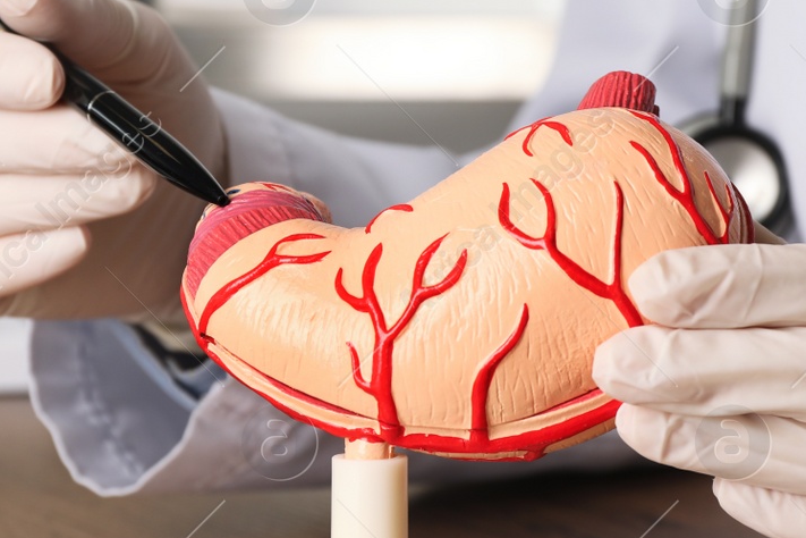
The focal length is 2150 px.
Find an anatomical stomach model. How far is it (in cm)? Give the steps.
Pixel: (460, 282)
Edges: (221, 363), (738, 194)
Apparent size = sqrt((738 - 221)^2 + (363 - 194)^2) = 544 px
True size ≈ 12.9 cm
Depth = focal length * true size / apparent size = 2150 * 12.9 / 544 = 51.0 cm
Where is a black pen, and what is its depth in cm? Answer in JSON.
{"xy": [98, 103], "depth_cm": 58.9}
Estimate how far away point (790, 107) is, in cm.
78.8
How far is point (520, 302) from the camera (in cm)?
49.9
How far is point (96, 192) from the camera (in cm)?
61.1
